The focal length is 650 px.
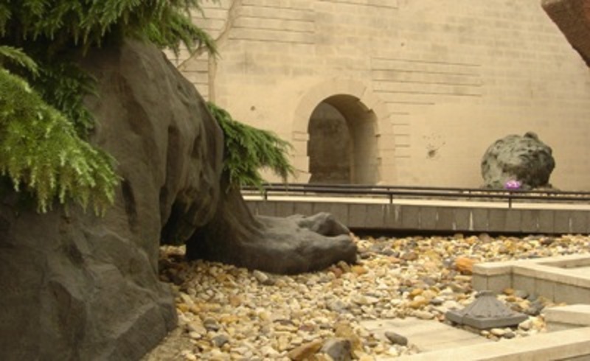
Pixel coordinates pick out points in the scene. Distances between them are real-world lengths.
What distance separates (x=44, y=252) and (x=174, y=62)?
8.97m

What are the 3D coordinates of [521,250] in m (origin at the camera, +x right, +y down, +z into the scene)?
(2.52, 0.79, 7.31)

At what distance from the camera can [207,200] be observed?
4664mm

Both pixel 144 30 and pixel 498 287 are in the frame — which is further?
pixel 498 287

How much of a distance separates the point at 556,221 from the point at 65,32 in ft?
22.4

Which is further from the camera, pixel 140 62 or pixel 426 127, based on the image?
pixel 426 127

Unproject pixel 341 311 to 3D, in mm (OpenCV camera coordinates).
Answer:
(333, 931, 4656)

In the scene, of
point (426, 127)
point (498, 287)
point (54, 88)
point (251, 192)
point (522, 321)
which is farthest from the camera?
point (426, 127)

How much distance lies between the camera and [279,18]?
495 inches

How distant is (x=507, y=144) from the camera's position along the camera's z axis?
13250mm

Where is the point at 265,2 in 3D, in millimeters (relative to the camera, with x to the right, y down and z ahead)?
(-555, -3395, 12484)

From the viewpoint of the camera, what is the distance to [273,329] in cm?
404

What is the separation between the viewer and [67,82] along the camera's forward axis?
11.1 ft

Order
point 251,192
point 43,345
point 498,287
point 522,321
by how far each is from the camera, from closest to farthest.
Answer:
1. point 43,345
2. point 522,321
3. point 498,287
4. point 251,192

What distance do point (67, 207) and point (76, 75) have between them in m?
0.83

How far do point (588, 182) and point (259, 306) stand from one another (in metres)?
13.2

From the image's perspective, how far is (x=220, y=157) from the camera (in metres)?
4.85

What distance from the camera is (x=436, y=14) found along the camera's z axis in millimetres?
13836

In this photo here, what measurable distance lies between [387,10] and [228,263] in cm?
944

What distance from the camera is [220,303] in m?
4.51

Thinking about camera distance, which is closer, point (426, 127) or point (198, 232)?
point (198, 232)

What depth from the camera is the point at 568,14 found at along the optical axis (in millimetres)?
5316

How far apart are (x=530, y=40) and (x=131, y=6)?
13.2m
